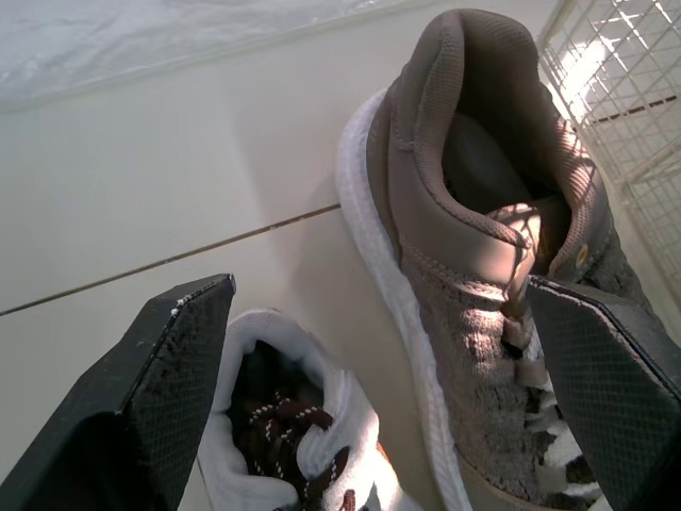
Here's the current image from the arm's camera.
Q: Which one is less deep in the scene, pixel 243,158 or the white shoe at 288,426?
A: The closer one is the white shoe at 288,426.
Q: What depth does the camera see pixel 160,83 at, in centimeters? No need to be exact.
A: About 26 cm.
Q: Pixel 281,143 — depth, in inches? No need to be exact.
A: The camera is 10 in from pixel 281,143.
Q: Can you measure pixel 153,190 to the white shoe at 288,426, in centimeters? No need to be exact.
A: Looks like 15 cm.
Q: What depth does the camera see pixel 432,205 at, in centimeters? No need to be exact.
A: The camera is 14 cm from pixel 432,205.
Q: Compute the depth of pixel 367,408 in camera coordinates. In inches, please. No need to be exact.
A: About 6 in.
